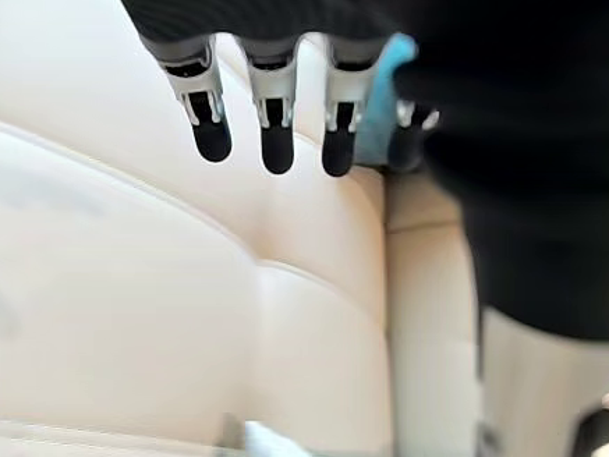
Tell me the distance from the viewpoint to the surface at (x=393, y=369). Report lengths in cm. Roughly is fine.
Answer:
61
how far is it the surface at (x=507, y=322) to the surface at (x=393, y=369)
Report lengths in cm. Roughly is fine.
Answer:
58
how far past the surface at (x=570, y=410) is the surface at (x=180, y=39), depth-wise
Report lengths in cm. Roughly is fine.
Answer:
3
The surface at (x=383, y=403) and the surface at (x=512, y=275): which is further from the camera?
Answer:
surface at (x=383, y=403)
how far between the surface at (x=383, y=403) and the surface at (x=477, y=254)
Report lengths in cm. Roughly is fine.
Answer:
54
